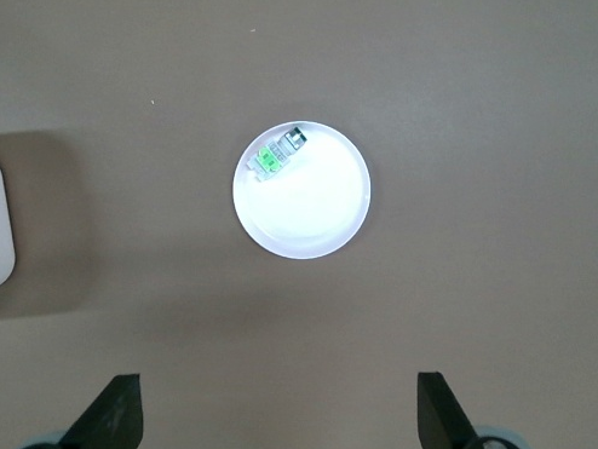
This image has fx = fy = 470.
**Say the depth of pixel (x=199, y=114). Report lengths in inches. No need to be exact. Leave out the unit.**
25

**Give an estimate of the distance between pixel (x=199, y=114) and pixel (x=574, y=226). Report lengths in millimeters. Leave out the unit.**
542

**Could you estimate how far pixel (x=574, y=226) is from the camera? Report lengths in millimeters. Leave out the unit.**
638

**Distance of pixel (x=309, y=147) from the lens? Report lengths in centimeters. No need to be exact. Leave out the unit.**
63

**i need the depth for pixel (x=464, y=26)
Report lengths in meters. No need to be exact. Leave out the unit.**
0.61

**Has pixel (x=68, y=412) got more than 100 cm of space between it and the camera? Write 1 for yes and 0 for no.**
0

